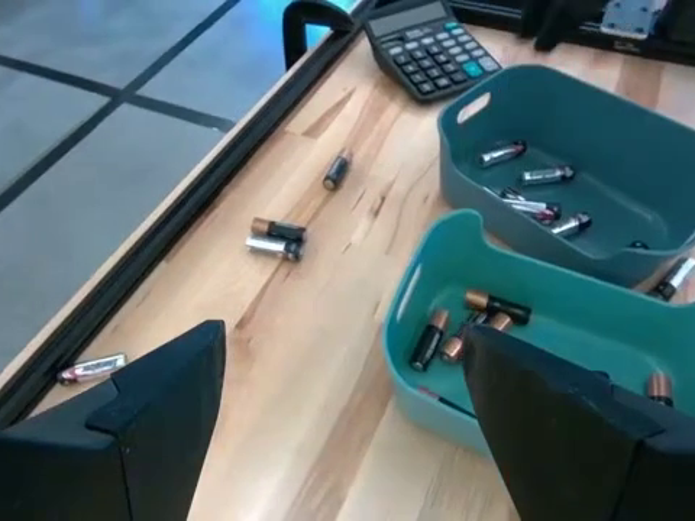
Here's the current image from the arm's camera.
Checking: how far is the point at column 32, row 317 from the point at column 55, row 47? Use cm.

169.9 cm

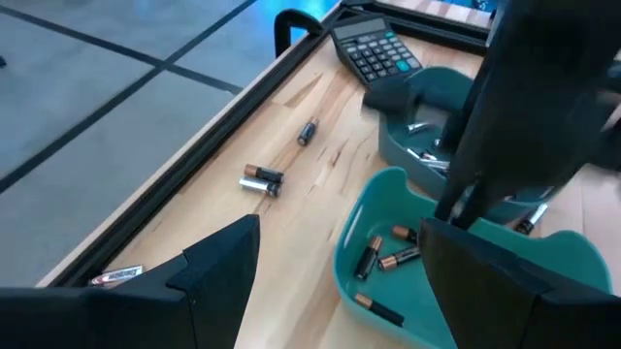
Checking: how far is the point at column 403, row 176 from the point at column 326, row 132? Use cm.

16.3 cm

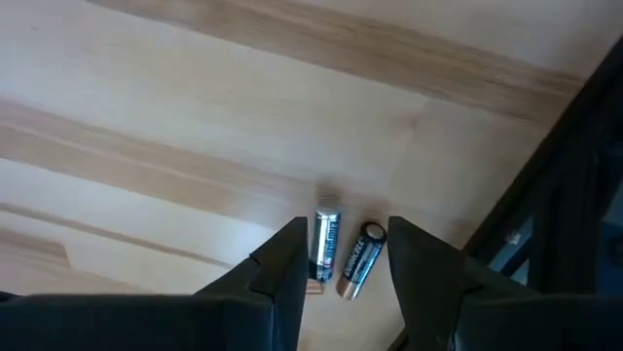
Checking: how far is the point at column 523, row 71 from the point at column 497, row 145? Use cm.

3.0 cm

